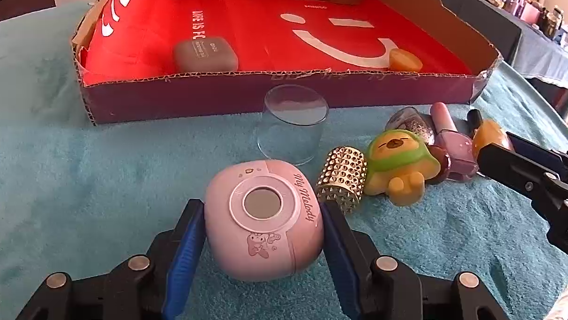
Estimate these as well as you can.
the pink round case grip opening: 4.4 cm
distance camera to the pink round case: 10.0 cm
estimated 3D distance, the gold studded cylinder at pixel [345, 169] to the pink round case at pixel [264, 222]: 6.2 cm
